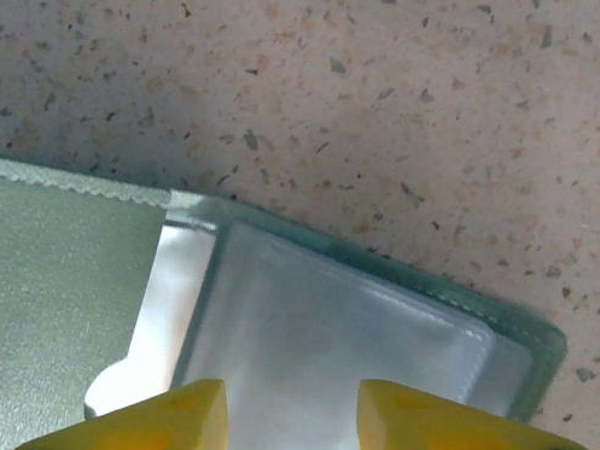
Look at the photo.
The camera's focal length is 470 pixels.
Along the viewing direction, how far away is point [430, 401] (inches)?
3.1 in.
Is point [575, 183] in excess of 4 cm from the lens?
Yes.
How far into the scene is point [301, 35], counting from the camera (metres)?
0.109 m.
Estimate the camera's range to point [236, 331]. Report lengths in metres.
0.118 m.
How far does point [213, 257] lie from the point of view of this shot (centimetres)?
11.7 cm.
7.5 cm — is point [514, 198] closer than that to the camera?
No.
